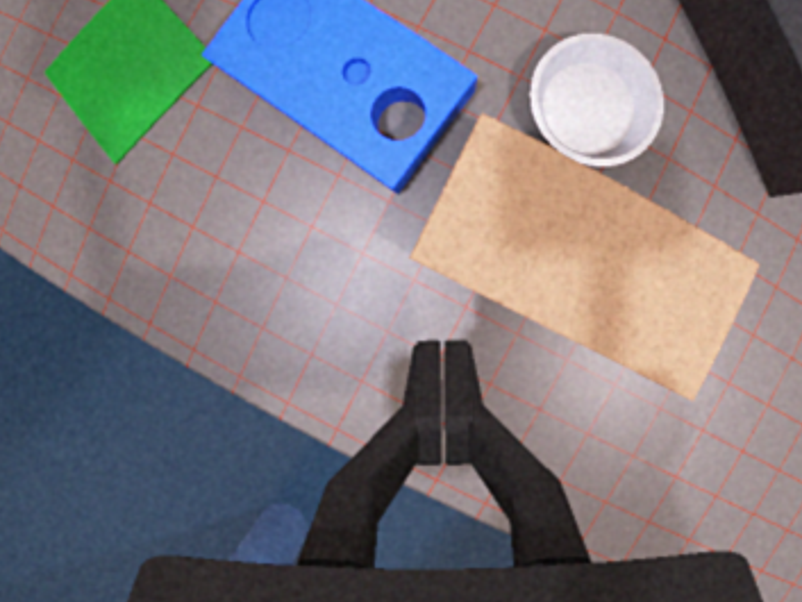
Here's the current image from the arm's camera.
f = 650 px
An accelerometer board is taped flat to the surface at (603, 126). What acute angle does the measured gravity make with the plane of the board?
About 90 degrees

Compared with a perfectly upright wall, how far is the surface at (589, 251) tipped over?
About 90 degrees

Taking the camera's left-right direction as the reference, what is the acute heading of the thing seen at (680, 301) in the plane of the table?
About 26 degrees

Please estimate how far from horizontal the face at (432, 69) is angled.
About 0 degrees

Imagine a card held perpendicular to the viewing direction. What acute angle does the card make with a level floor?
About 6 degrees

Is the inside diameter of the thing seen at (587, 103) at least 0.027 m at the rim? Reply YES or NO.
YES

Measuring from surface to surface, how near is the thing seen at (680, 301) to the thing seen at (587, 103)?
About 0.005 m

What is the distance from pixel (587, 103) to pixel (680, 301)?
About 0.108 m

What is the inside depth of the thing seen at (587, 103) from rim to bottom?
About 0.020 m

